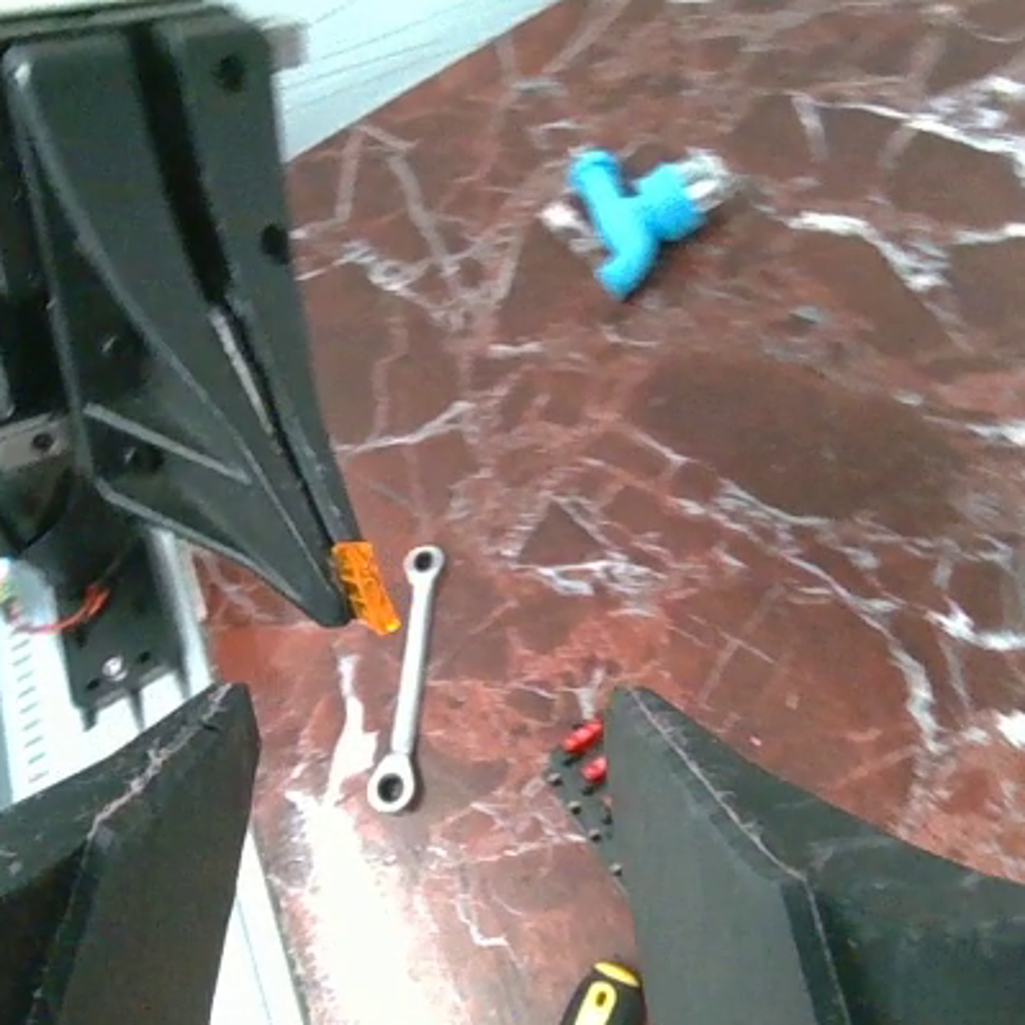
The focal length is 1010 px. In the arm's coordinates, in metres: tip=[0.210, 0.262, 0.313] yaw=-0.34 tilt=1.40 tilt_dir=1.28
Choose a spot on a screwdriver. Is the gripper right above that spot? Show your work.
Screwdriver: pixel (602, 1018)
Going straight down, the gripper lands at: (667, 979)
Gap right in the picture ~ -0.023 m
Gap up in the picture ~ -0.016 m
Picture right, in the arm's axes = (cos(yaw), sin(yaw)) = (cos(-0.34), sin(-0.34)) = (0.943, -0.333)
Picture up, in the arm's axes = (-sin(yaw), cos(yaw)) = (0.333, 0.943)
Move = gap right * picture right + gap up * picture up = -0.023 * (0.943, -0.333) + (-0.016) * (0.333, 0.943) = (-0.027, -0.007) m
Target = tip + move = (0.210, 0.262) + (-0.027, -0.007) = (0.183, 0.255) m
Length of the move = sqrt((-0.027)**2 + (-0.007)**2) = 0.028 m
Lined up (within 0.02 m)? 0.028 >= 0.02, so no
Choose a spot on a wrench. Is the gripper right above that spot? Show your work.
Wrench: pixel (391, 787)
Going straight down, the gripper lands at: (667, 979)
Gap right in the picture ~ -0.118 m
Gap up in the picture ~ 0.092 m
Picture right, in the arm's axes = (cos(yaw), sin(yaw)) = (cos(-0.34), sin(-0.34)) = (0.943, -0.333)
Picture up, in the arm's axes = (-sin(yaw), cos(yaw)) = (0.333, 0.943)
Move = gap right * picture right + gap up * picture up = -0.118 * (0.943, -0.333) + 0.092 * (0.333, 0.943) = (-0.081, 0.126) m
Target = tip + move = (0.210, 0.262) + (-0.081, 0.126) = (0.129, 0.388) m
Length of the move = sqrt((-0.081)**2 + 0.126**2) = 0.150 m
Lined up (within 0.02 m)? 0.150 >= 0.02, so no
